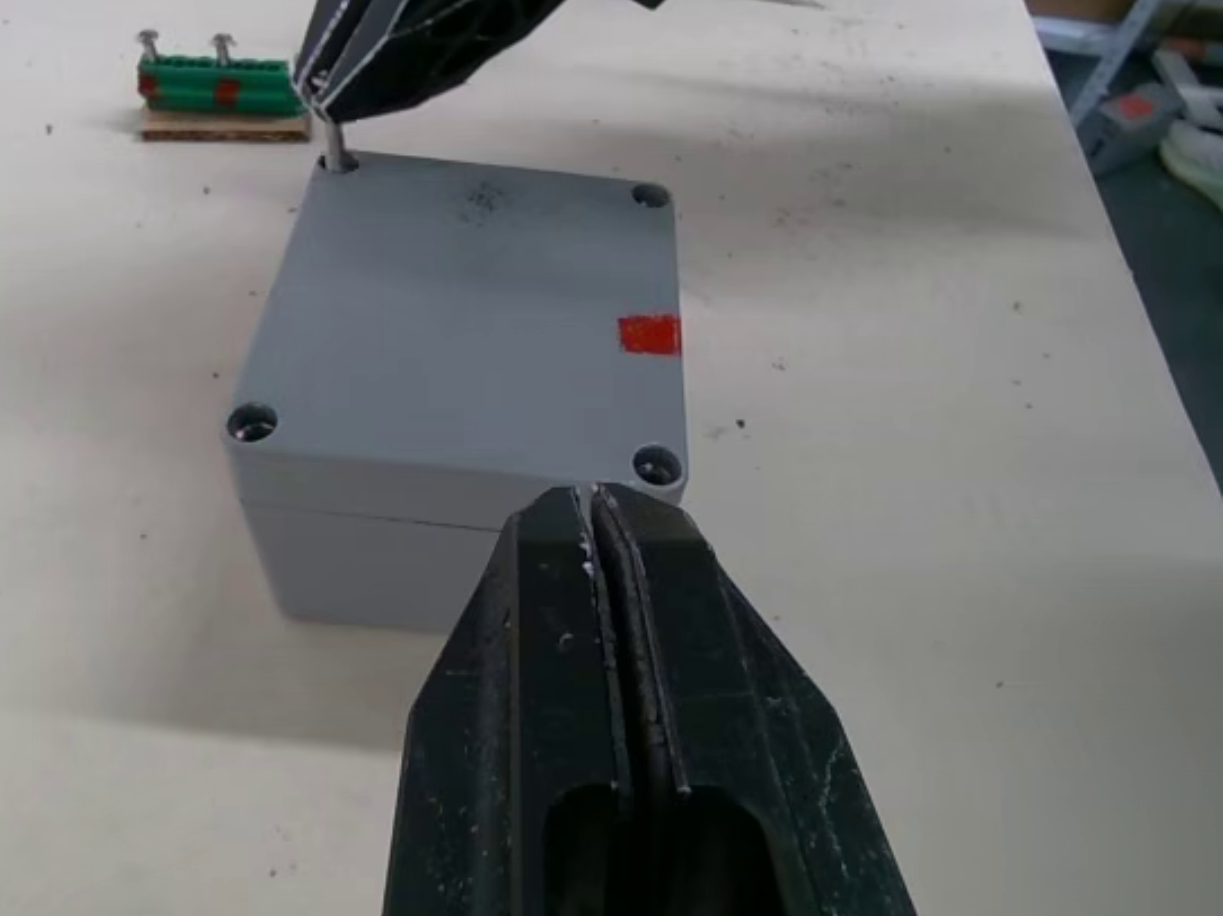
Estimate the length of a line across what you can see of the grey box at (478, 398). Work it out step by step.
Actual size ≈ 6.9 cm
Edges: (240, 377), (685, 418)
Size in the image = sqrt((685 - 240)^2 + (418 - 377)^2) = 447 px
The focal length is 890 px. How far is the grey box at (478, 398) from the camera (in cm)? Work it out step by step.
Depth = focal length * actual size / size in the image = 890 * 6.9 / 447 = 13.7 cm
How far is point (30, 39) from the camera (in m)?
0.29
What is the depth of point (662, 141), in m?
0.28
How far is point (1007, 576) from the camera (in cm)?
19.3
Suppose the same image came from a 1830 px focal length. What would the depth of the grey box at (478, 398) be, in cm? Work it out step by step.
Depth = focal length * actual size / size in the image = 1830 * 6.9 / 447 = 28.2 cm
